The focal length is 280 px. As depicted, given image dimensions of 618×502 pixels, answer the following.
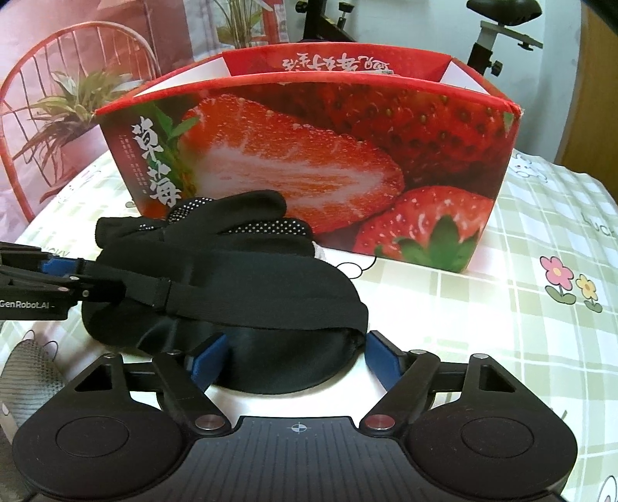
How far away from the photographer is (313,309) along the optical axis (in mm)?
162

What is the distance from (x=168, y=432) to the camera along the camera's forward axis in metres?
0.050

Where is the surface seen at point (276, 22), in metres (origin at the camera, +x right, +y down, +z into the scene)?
(-0.060, -0.803, 0.676)

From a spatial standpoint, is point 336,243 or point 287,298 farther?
point 336,243

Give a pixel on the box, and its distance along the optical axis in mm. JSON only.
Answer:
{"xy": [309, 170], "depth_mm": 167}

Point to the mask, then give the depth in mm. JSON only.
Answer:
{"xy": [240, 294], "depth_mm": 173}

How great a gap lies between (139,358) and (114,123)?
0.610ft

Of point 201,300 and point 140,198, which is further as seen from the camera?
point 140,198

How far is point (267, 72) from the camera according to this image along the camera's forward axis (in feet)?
1.031

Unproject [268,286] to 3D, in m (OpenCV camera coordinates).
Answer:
(-0.016, 0.010, 0.173)

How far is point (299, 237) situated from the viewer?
18.9cm

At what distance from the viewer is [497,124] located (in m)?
0.103

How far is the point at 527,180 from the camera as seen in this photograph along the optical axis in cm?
26.4

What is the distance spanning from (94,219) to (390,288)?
343 mm

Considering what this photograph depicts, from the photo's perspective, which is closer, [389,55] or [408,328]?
[408,328]

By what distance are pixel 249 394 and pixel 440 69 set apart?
0.370m

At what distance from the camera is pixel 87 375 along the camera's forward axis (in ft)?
0.220

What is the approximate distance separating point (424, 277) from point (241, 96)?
0.551 ft

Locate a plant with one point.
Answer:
(58, 108)

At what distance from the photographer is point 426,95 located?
0.109 metres

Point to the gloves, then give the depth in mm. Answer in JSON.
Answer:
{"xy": [216, 220], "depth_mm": 195}
